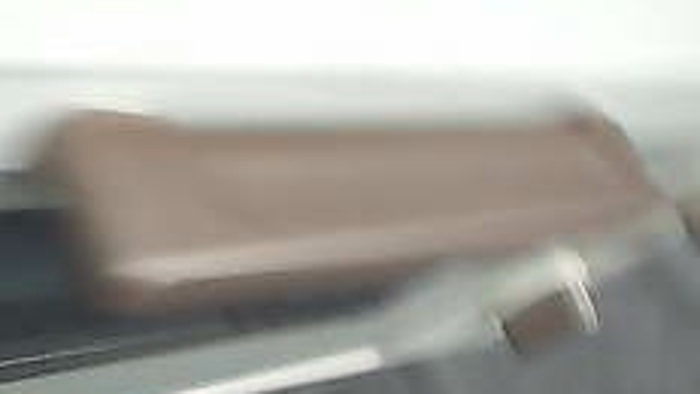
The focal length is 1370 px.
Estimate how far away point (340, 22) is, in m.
0.207
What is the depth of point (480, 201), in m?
0.234
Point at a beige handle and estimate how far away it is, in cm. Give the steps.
Pixel: (340, 201)
Edges: (353, 125), (353, 289)
Span in the image = 289 - 125 = 164 px
Real span ≈ 2.6 cm
Distance = focal length × real span / span in the image = 1370 × 2.6 / 164 = 21.7 cm
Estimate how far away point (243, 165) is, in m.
0.199
